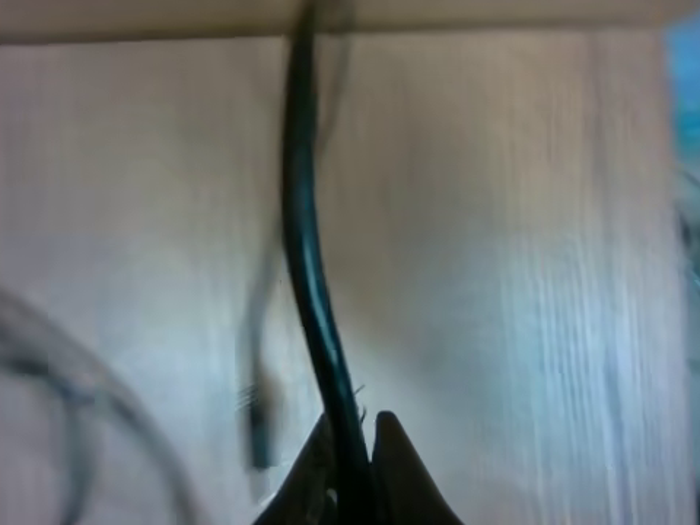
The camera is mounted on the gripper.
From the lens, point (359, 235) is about 24.5 centimetres away.
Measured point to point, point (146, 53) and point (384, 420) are 21.9 centimetres apart.
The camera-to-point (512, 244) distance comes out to 25.6 centimetres.
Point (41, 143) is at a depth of 22.6 centimetres.
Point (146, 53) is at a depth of 23.0 centimetres.
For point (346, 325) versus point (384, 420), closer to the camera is point (384, 420).
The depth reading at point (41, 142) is 22.6 centimetres.
